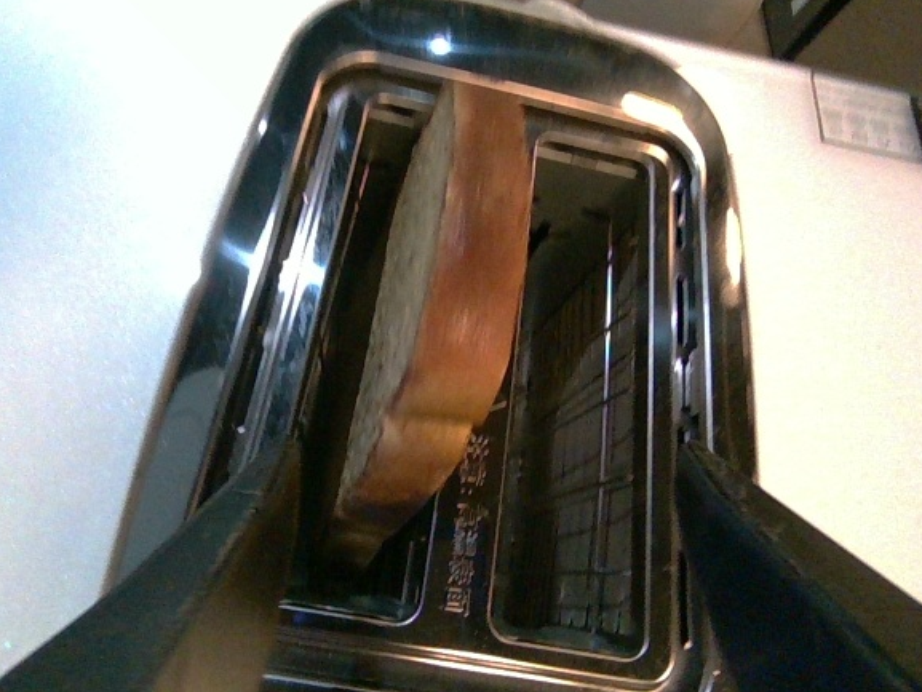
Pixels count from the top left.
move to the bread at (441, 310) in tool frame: left by 0.6 cm, then up by 0.8 cm, then forward by 3.4 cm
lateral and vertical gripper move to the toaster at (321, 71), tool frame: left by 4.3 cm, then up by 3.8 cm
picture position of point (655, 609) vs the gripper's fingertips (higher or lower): lower
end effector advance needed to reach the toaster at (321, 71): 13.1 cm
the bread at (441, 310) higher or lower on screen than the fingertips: higher
